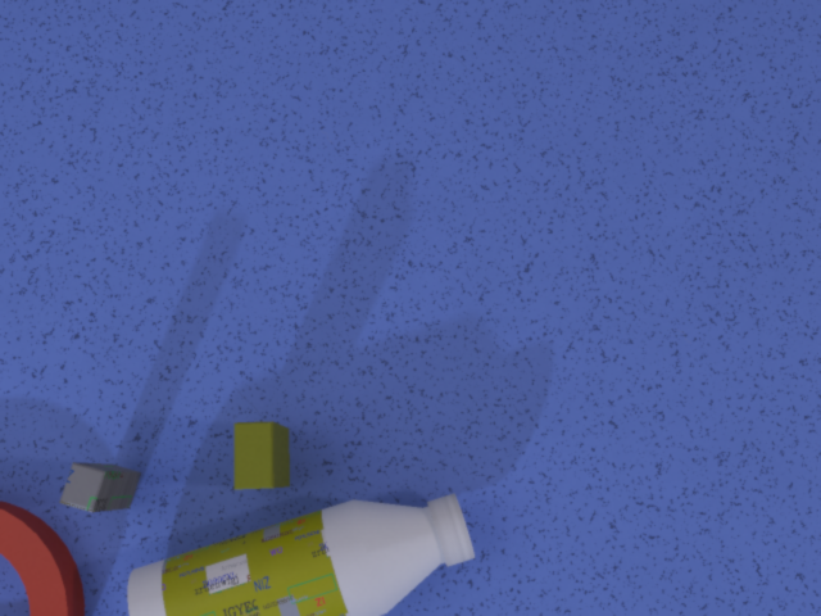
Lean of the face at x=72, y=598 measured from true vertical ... 1 degree
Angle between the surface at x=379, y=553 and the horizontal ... 24 degrees
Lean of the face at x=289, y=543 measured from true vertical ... 50 degrees
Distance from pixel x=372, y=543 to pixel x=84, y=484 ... 0.125 metres
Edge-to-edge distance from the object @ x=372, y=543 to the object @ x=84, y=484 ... 0.028 metres
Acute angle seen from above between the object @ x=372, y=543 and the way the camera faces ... 71 degrees
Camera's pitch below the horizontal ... 80 degrees
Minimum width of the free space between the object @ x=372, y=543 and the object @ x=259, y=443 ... 0.015 metres
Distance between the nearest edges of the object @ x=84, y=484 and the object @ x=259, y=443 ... 0.055 metres
